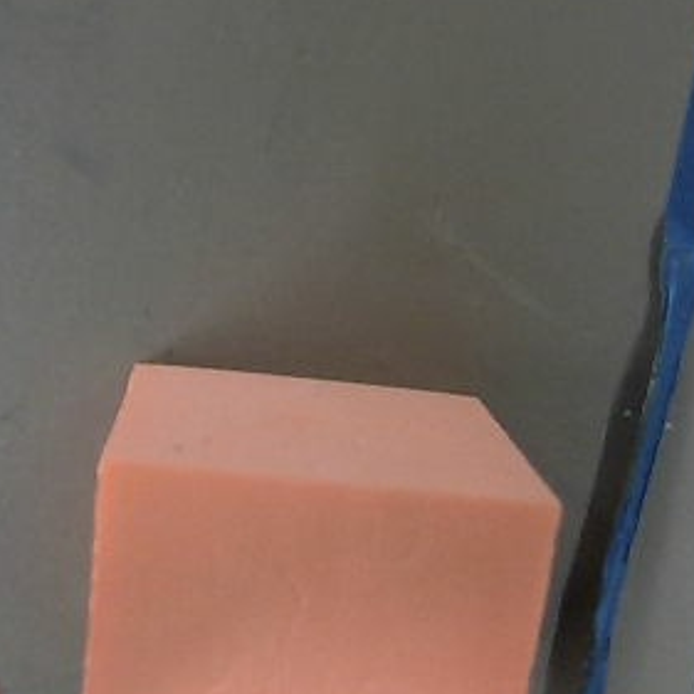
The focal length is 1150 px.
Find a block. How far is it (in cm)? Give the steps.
Location: (314, 655)
Opposite edges: (90, 617), (537, 655)
Size in the image = √((537 − 90)² + (655 − 617)²) = 449 px
Physical size ≈ 5.9 cm
Distance from the camera = focal length × physical size ÷ size in the image = 1150 × 5.9 ÷ 449 = 15.1 cm
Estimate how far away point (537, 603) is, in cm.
14.9
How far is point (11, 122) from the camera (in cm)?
19.8
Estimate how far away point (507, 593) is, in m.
0.149
